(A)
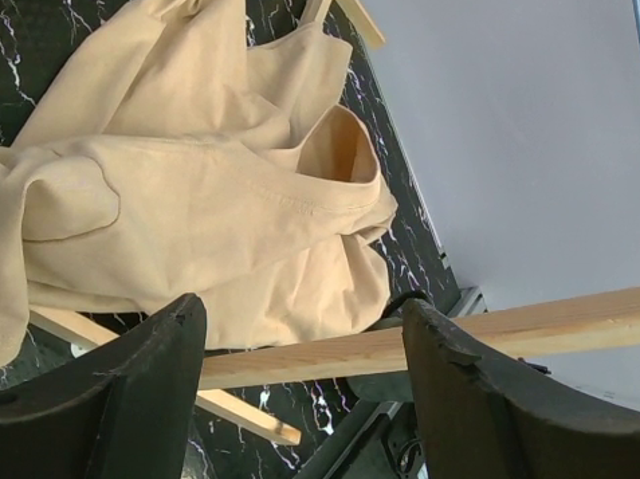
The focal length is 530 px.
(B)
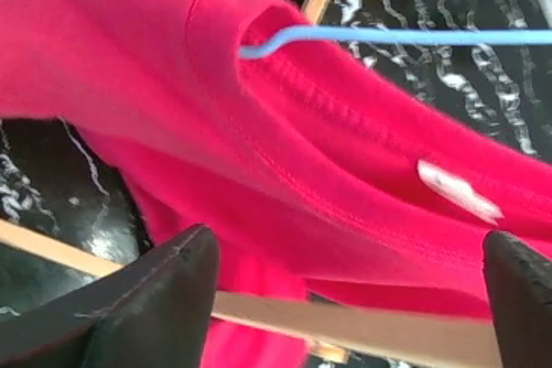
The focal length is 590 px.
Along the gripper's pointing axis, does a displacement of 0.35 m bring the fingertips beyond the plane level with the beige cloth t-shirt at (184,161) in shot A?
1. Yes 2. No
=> 1.
